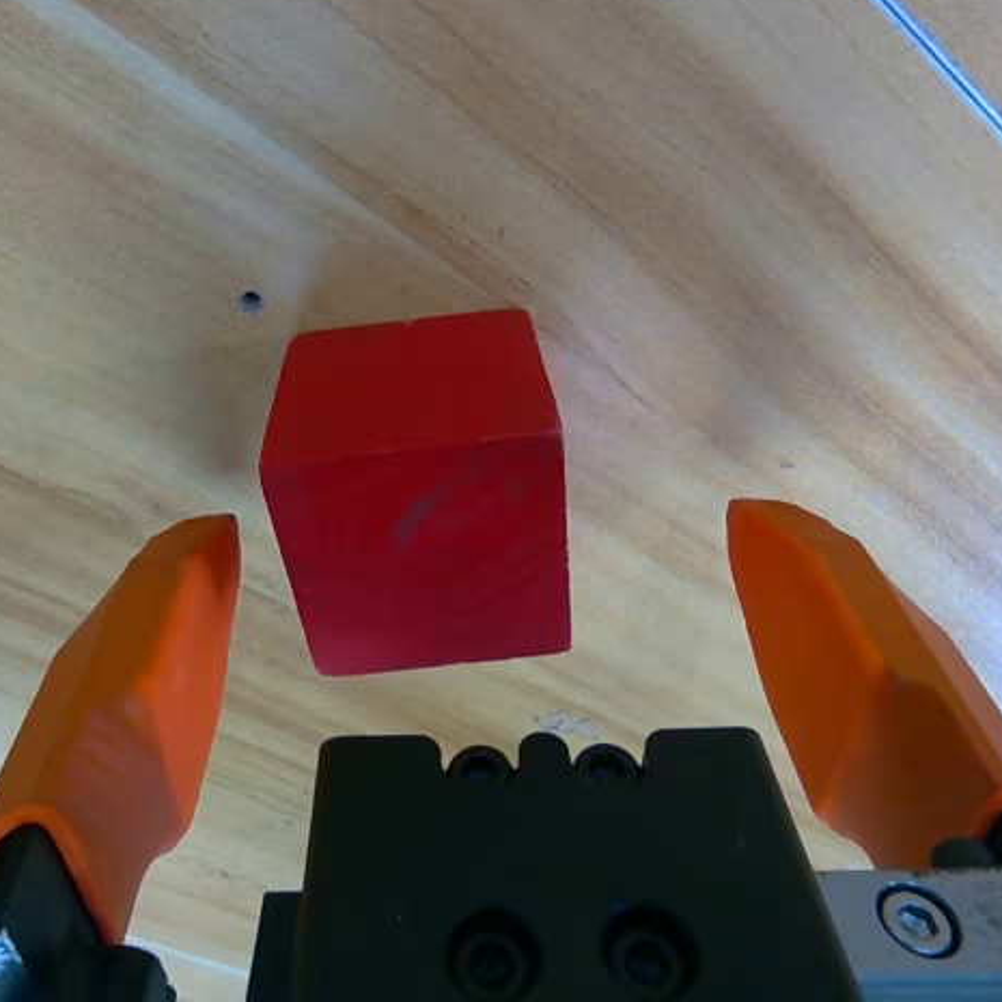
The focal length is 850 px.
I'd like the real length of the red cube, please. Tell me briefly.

Best guess, 55mm.

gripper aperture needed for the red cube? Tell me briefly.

I'd put it at 39mm.

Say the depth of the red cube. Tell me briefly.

I'd say 110mm.

